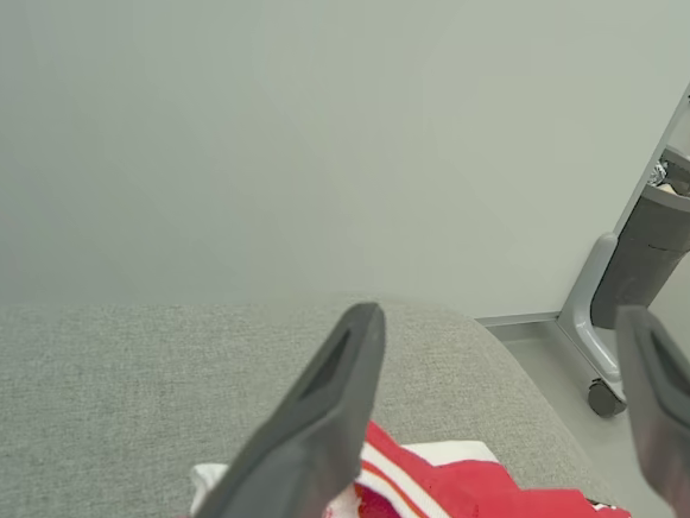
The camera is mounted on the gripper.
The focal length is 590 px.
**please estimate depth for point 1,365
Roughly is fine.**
The depth is 316 millimeters.

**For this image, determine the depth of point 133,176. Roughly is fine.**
Maybe 592 millimeters.

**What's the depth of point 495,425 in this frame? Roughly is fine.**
It's 341 millimeters away.

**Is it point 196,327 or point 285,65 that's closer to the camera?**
Point 196,327 is nearer.

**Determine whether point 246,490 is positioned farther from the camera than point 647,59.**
No.

